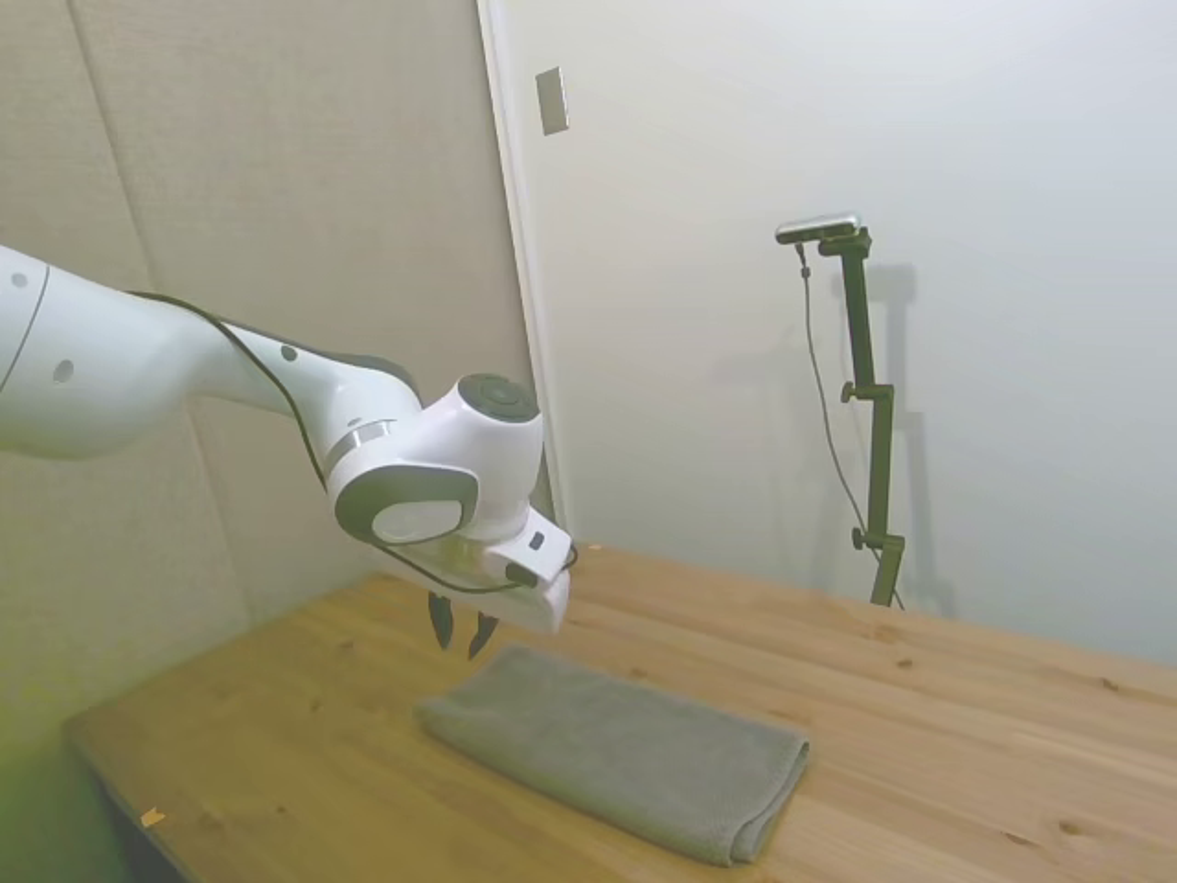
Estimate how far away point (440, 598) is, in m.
0.742
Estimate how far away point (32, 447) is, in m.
0.402
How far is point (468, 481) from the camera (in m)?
0.571
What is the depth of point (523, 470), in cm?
59.9
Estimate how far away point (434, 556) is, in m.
0.702
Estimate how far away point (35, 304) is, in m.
0.382
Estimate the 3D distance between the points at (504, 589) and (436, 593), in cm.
8.6
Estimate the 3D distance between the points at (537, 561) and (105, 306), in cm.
38.1
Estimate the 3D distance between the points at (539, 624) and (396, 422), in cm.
25.7
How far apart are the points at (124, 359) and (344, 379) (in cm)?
20.8
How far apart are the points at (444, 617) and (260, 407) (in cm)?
29.5
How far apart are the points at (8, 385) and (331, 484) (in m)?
0.216
